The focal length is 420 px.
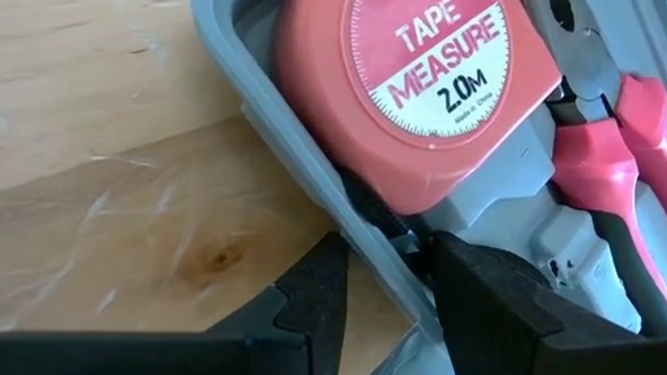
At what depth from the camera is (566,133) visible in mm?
114

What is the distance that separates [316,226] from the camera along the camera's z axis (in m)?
0.112

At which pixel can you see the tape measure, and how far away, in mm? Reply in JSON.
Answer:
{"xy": [419, 62], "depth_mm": 82}

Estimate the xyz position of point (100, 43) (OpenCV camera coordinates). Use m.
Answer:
(-0.049, -0.031, 0.088)

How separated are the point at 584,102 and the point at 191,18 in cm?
10.3

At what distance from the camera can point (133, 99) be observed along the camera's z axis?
0.299 feet

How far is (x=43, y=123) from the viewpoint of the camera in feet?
0.278

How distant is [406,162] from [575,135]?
60mm

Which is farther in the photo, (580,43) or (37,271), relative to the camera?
(580,43)

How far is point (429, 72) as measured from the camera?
8.3 centimetres

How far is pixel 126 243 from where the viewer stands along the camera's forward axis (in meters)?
0.093

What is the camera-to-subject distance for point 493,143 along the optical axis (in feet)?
0.289

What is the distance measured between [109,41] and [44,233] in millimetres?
42

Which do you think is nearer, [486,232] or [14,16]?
[14,16]

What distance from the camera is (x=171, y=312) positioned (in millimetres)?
98

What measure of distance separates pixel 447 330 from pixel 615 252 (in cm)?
6.5

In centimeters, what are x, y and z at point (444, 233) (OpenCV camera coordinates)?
(2.7, 1.1, 10.0)

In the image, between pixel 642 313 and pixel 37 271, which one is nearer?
pixel 37 271
